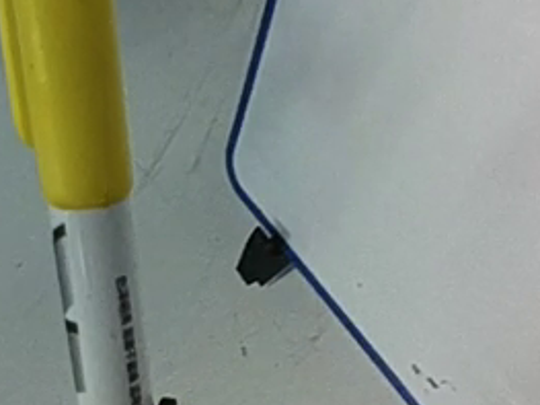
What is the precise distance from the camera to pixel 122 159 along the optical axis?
0.257 ft

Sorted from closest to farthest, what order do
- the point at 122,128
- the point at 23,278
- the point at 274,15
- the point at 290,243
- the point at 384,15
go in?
1. the point at 122,128
2. the point at 384,15
3. the point at 274,15
4. the point at 290,243
5. the point at 23,278

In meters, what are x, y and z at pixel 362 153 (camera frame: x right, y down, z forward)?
(0.039, -0.020, 0.298)

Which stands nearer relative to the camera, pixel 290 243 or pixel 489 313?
pixel 489 313

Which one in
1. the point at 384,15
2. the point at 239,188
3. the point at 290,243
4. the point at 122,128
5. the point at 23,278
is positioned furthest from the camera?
the point at 23,278

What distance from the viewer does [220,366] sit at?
376 millimetres

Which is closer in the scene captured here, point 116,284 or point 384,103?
point 116,284

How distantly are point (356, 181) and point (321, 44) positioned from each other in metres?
0.061

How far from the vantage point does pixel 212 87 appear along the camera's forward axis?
46.2 centimetres

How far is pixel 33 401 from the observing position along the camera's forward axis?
1.278ft

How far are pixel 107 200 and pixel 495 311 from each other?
226 millimetres

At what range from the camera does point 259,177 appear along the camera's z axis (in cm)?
36.7

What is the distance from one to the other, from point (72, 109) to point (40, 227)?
15.50 inches

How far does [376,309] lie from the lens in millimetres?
321

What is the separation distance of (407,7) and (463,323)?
12.8 centimetres

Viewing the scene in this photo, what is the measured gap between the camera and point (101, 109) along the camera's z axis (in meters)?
0.074

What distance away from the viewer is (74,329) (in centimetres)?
8.4

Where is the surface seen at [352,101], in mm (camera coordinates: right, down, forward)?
(35, -41, 293)

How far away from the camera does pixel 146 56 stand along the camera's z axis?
490mm

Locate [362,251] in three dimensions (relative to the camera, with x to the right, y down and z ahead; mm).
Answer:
(42, 22, 318)

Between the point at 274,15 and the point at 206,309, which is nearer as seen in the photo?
the point at 274,15

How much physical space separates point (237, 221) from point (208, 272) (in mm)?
35

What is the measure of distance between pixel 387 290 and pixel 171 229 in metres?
0.157
